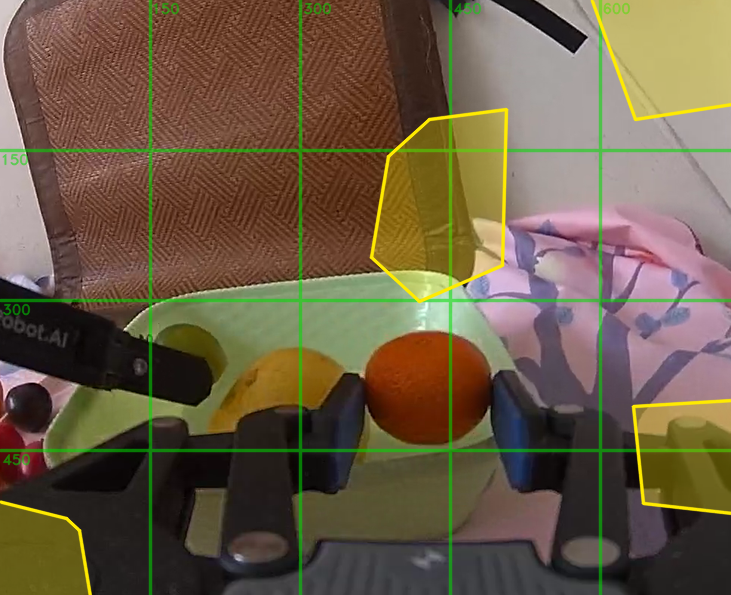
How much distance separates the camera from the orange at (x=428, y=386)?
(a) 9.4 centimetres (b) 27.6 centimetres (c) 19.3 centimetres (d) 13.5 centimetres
(d) 13.5 centimetres
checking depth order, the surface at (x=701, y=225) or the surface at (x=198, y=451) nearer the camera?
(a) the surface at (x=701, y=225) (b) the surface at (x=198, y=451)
(b) the surface at (x=198, y=451)
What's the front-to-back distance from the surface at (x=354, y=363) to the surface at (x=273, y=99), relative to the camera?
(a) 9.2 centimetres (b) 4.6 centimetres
(a) 9.2 centimetres
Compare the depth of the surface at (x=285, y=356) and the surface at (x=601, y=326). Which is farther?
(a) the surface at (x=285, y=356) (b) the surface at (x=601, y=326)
(b) the surface at (x=601, y=326)
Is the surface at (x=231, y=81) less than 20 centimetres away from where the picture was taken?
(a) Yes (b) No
(b) No
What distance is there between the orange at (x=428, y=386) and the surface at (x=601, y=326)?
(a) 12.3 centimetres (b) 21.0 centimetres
(b) 21.0 centimetres
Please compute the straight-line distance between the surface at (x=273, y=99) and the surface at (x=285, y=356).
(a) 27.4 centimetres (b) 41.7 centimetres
(a) 27.4 centimetres
